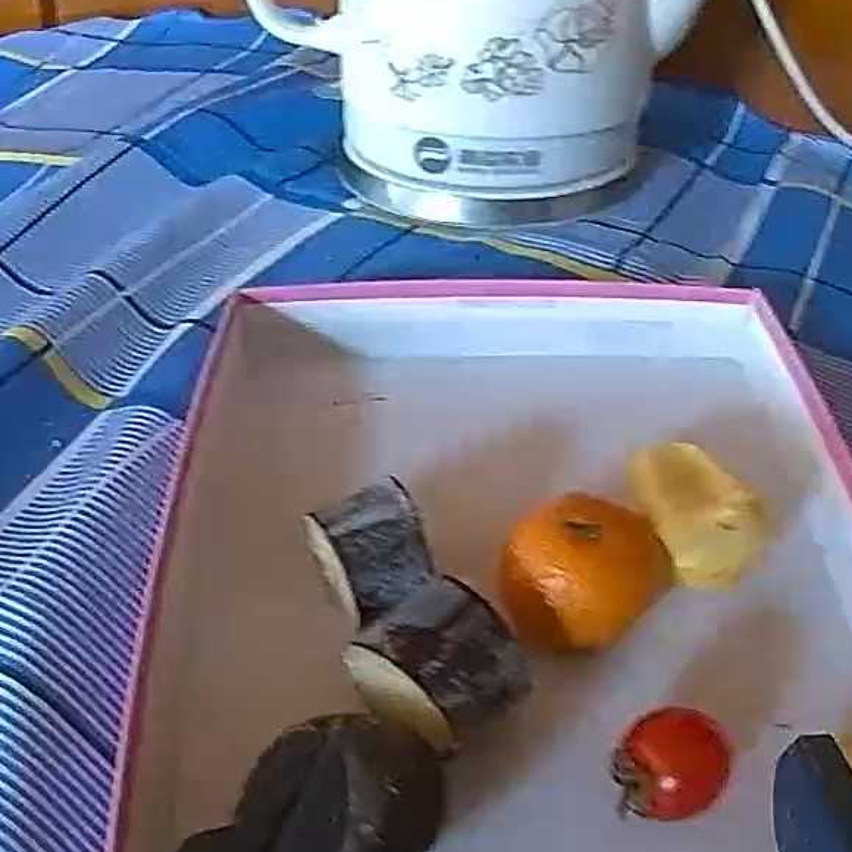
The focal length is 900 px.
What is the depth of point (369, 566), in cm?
21.6
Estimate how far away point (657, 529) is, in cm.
23.0
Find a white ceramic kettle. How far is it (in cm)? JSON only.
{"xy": [492, 18], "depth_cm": 33.4}
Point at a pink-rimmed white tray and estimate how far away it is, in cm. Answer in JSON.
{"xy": [785, 614], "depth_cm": 25.0}
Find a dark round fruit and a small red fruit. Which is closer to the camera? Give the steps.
Dark round fruit: at (375, 818), depth ≈ 16.5 cm
Small red fruit: at (672, 763), depth ≈ 19.0 cm
Depths: 16.5 < 19.0
Answer: dark round fruit
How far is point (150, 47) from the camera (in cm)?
57.2
